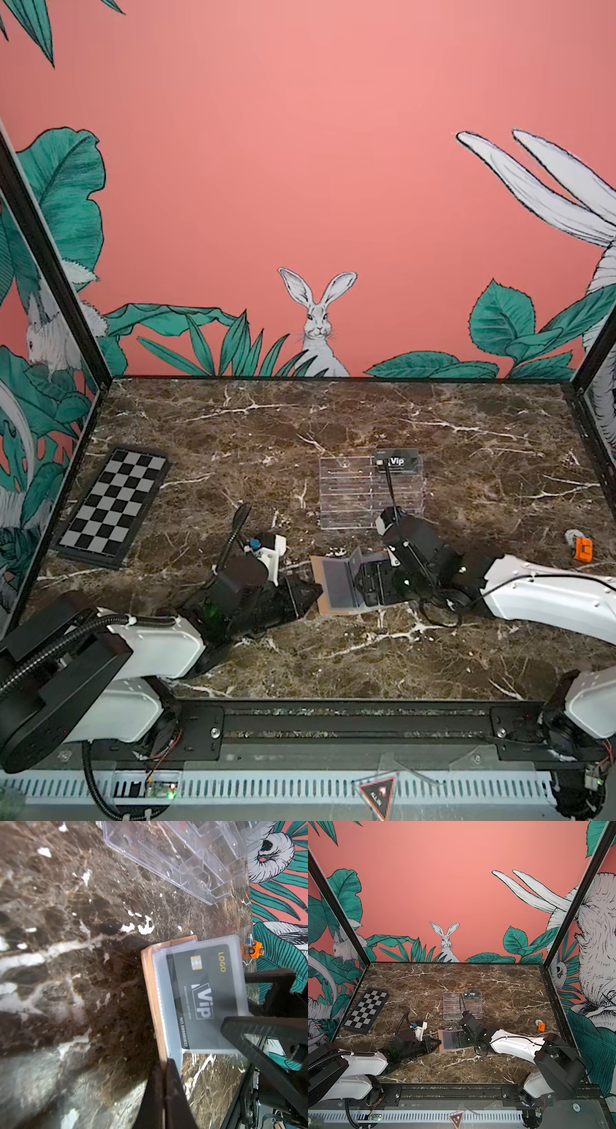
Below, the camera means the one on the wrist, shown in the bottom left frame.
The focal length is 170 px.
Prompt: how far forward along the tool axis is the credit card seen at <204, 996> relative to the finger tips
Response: 52 mm

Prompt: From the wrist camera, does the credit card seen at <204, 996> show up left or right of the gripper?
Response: Right

